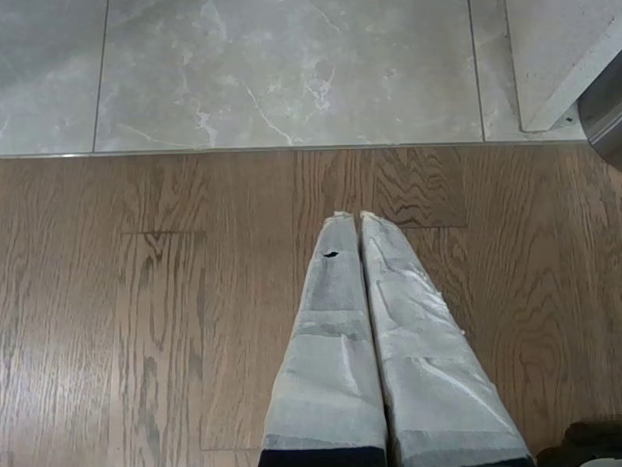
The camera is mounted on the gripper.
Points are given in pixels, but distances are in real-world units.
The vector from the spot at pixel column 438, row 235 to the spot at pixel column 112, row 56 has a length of 23.6 inches.
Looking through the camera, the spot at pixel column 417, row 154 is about 30.7 inches away.
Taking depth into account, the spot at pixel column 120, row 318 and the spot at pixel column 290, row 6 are 22.6 inches apart.
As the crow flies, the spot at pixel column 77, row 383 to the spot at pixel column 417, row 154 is 23.5 inches.
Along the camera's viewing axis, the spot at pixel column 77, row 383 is 27.3 inches out.
